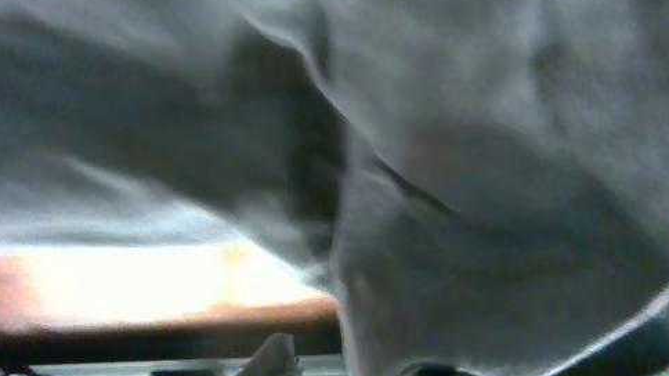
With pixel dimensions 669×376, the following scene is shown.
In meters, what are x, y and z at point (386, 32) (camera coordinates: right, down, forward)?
(0.015, -0.044, 0.128)

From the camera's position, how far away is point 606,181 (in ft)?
0.447

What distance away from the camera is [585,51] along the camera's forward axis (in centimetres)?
11.8

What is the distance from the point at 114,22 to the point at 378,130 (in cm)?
8.8

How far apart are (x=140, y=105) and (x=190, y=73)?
2.5 cm

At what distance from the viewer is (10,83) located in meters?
0.157

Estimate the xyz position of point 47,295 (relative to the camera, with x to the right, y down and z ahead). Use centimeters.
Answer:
(-16.0, 6.0, 25.3)

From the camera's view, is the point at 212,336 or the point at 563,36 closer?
the point at 563,36

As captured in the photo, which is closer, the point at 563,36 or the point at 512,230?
the point at 563,36

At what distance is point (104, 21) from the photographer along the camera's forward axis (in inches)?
5.41

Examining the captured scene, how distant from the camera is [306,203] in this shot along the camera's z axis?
0.169 metres

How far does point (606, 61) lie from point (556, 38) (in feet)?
0.050

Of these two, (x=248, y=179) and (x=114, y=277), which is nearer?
(x=248, y=179)

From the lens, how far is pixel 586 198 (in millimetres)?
141

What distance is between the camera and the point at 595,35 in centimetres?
11.5

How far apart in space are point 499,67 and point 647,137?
4.8 centimetres

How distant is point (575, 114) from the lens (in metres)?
0.127
